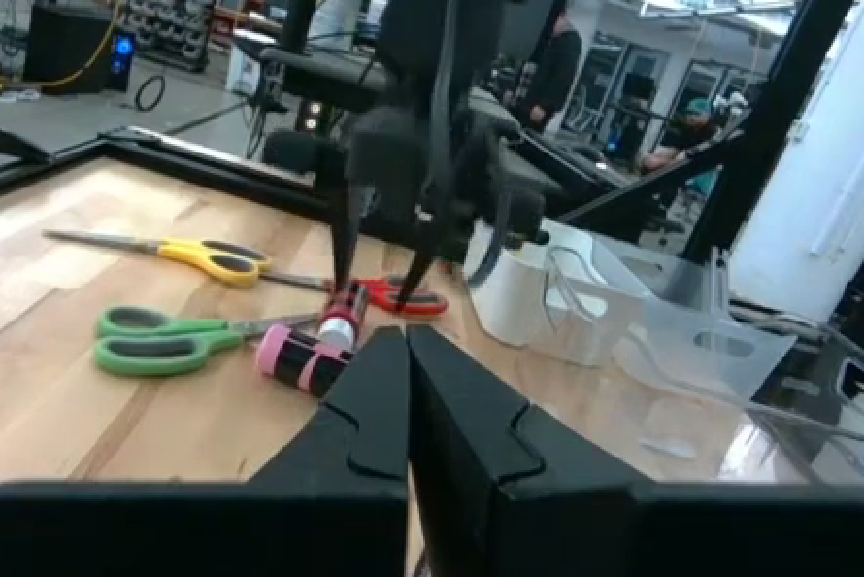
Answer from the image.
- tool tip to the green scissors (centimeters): 32.4
